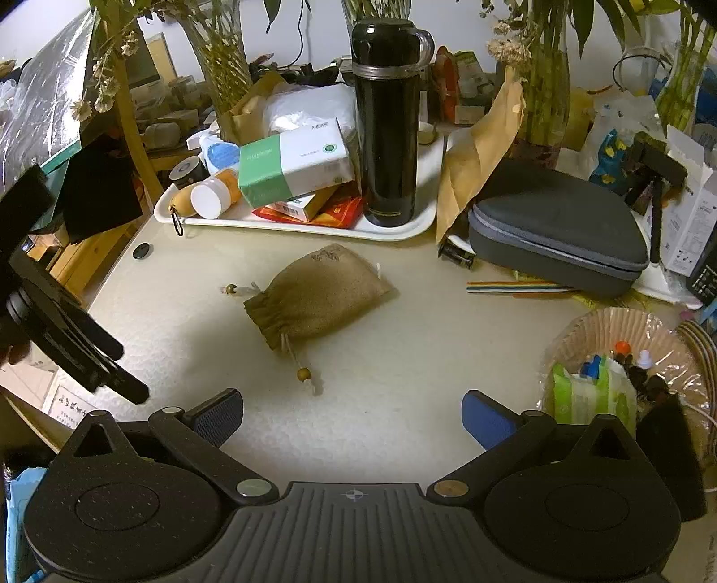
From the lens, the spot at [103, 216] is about 54.4 cm away.
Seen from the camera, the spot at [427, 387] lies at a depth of 29.3 cm.
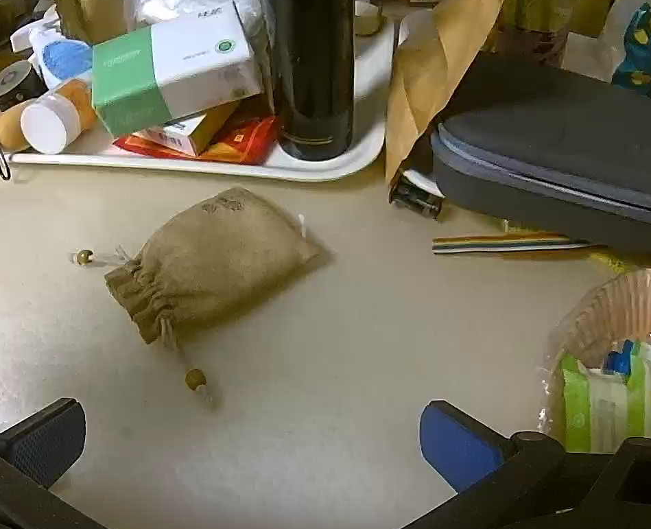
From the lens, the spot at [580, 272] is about 35.9 cm away.
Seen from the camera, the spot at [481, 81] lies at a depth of 35.5 cm.
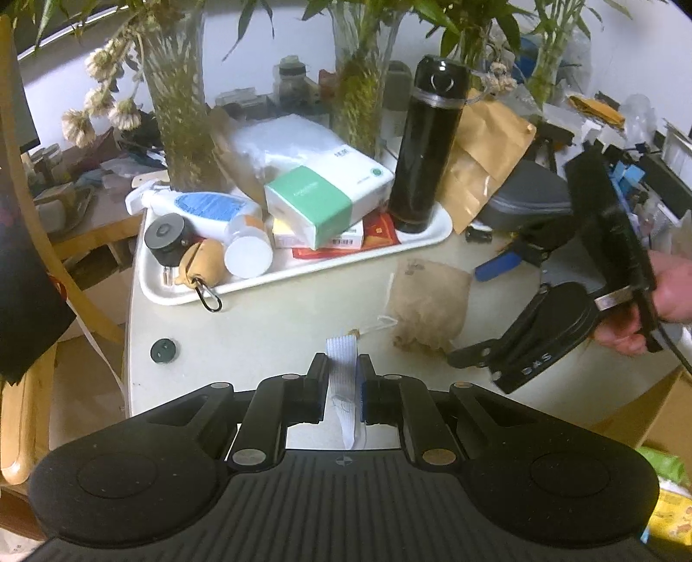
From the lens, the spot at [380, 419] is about 9.5 cm away.
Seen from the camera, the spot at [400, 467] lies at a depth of 5.8 cm.
